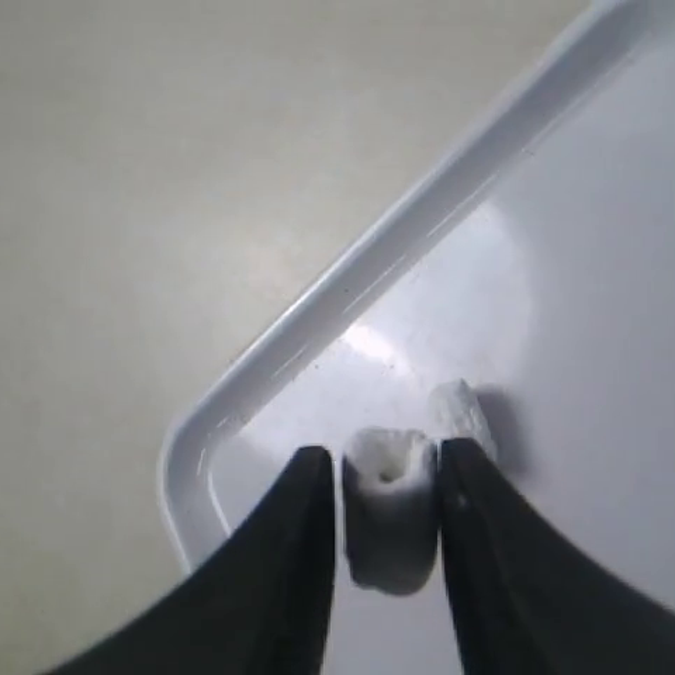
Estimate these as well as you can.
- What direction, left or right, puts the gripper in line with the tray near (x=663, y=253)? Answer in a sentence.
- For the tray near (x=663, y=253), it's right.
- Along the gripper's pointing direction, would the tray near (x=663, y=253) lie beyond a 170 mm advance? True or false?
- False
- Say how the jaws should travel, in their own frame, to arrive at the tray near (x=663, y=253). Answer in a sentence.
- You'd move 76 mm to the right, 22 mm up and 79 mm forward.
